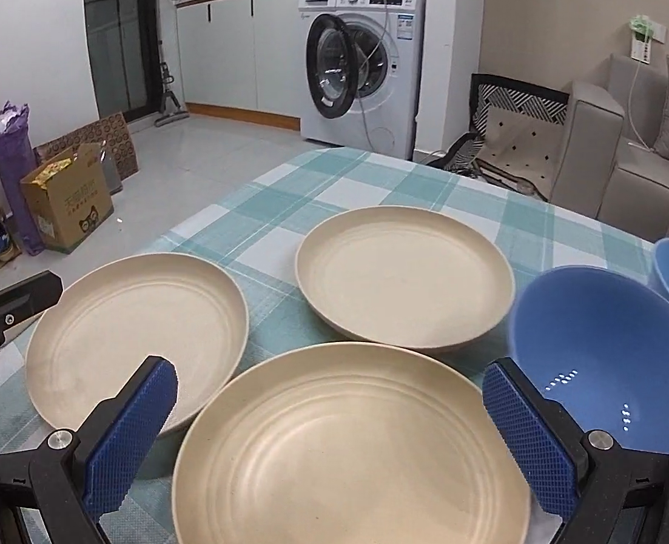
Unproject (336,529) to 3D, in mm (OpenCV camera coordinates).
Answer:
(2, 143, 169)

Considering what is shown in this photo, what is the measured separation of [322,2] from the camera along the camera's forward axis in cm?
136.2

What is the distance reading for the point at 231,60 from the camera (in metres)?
1.984

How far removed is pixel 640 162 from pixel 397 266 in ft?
4.204

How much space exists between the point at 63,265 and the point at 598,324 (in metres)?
1.430

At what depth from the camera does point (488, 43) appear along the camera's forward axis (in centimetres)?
157.3

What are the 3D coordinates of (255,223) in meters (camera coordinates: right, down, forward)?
(-0.091, -0.055, 0.416)

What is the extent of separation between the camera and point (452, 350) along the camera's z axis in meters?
0.254

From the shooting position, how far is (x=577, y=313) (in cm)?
22.4

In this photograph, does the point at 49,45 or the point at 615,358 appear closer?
the point at 615,358

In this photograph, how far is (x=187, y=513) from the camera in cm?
15.6

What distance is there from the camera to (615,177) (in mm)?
948

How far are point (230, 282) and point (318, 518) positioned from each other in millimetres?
194

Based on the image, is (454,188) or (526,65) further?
(526,65)

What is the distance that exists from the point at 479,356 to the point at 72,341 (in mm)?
342

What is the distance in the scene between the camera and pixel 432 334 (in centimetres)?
28.9

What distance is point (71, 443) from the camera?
0.062 metres

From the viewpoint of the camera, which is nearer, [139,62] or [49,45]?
[49,45]

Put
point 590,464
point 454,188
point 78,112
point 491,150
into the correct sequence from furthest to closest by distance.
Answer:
point 491,150
point 78,112
point 454,188
point 590,464

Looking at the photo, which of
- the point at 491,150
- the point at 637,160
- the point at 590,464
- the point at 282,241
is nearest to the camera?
the point at 590,464

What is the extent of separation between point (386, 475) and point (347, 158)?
477 mm

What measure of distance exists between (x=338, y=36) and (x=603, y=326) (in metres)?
1.575

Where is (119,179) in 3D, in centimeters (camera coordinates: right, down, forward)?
(-98.6, -41.7, 145.8)
